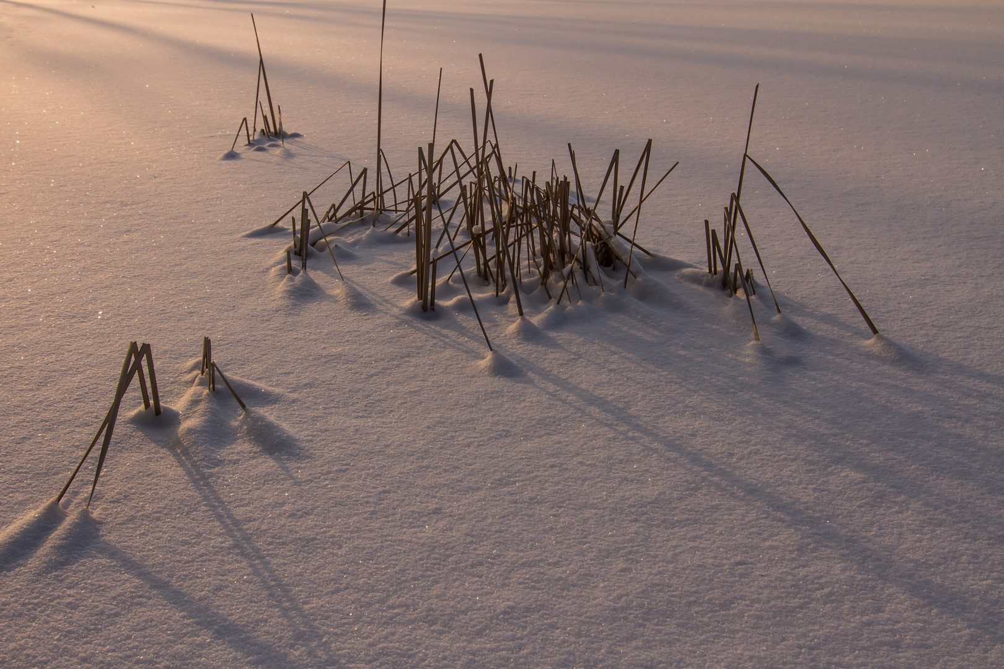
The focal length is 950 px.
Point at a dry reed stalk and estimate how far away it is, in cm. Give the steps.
Position in the image: (817, 248)
Edge pixels: (749, 155), (877, 332)
Size in the image = sqrt((877 - 749)**2 + (332 - 155)**2) = 218 px
Real size ~ 42.6 cm
Depth = focal length * real size / size in the image = 950 * 42.6 / 218 = 185.6 cm
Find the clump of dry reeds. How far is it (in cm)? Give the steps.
Position in the image: (492, 217)
Edge pixels: (278, 217), (636, 228)
Size in the image = sqrt((636 - 278)**2 + (228 - 217)**2) = 358 px
Real size ~ 80.7 cm
Depth = focal length * real size / size in the image = 950 * 80.7 / 358 = 214.1 cm
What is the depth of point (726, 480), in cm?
151.2
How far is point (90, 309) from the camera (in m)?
1.965
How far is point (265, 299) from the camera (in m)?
2.036
